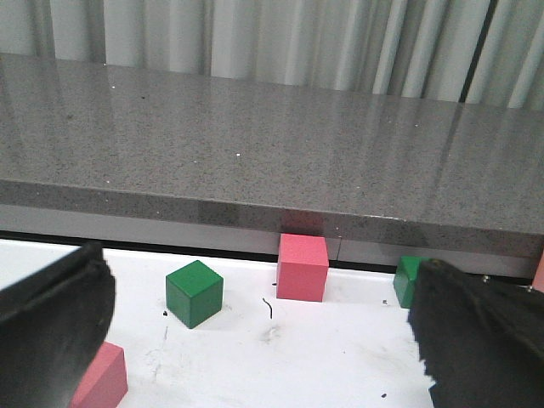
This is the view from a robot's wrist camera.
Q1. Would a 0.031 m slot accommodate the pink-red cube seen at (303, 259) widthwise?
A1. no

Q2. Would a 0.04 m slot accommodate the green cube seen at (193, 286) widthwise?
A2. no

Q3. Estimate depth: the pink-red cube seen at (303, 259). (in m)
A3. 0.509 m

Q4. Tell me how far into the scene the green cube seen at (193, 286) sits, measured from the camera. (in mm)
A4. 467 mm

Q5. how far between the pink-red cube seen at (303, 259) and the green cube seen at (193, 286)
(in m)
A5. 0.135 m

